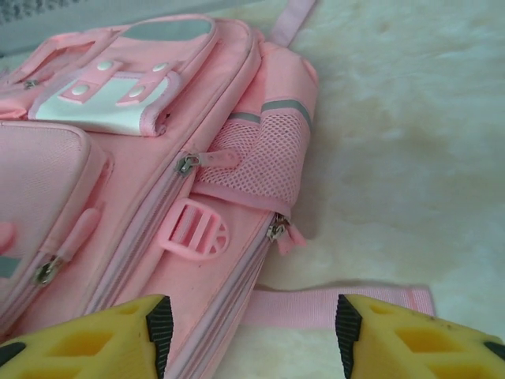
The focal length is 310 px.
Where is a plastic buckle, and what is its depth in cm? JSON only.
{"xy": [193, 230], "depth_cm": 18.9}
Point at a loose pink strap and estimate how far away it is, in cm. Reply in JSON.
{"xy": [304, 309], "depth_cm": 23.0}
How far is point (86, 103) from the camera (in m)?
0.233
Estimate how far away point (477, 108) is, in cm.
24.7
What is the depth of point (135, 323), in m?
0.072
